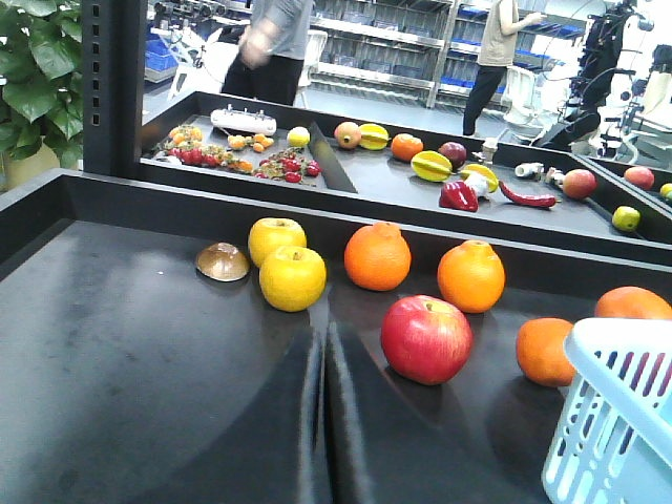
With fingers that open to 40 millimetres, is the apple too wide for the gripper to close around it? Yep.
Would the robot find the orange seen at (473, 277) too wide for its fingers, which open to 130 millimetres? Nope.
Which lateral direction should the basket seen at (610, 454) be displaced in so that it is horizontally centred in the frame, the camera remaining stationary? Left.
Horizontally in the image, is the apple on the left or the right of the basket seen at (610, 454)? Left.
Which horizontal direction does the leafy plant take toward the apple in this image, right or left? Right.
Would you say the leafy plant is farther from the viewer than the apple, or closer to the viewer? Farther.
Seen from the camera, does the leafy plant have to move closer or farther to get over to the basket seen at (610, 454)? Closer.
